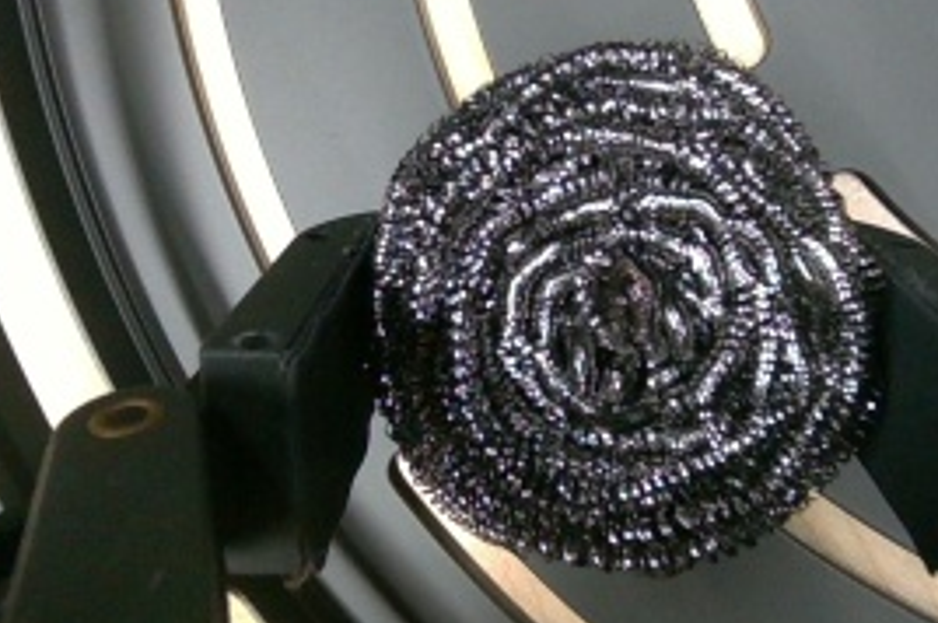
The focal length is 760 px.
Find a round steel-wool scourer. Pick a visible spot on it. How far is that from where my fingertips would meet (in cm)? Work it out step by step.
Where the fingertips would meet: pixel (583, 253), depth: about 11.2 cm
Round steel-wool scourer: pixel (624, 271), depth: about 6.7 cm
Forward = object depth - fingertip depth = 6.7 - 11.2 = -4.5 cm
Right of the fingertips: about 0.0 cm
Down from the fingertips: about -0.1 cm
Total distance = sqrt(forward^2 + right^2 + down^2) = sqrt((-4.5)^2 + 0.0^2 + (-0.1)^2) = 4.5 cm
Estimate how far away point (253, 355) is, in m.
0.060
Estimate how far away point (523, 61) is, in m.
0.121
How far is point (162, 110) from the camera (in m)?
0.128
